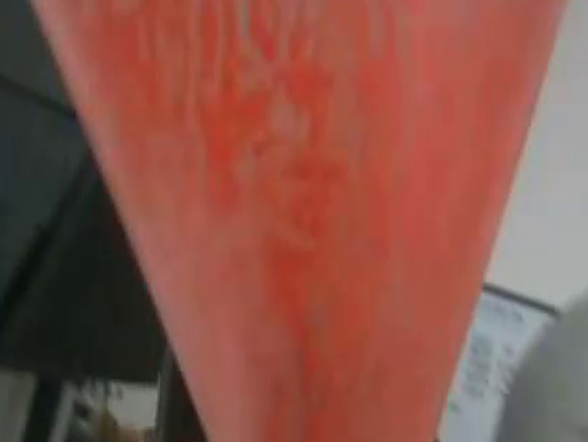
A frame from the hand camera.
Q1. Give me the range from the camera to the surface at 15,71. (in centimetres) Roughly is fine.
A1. 62 cm.

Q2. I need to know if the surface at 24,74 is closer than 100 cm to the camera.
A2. Yes.

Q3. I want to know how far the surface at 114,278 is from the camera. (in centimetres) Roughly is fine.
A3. 98 cm.

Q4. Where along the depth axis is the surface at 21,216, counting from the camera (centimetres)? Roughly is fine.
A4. 68 cm.

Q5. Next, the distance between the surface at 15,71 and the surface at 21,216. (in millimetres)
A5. 123 mm.

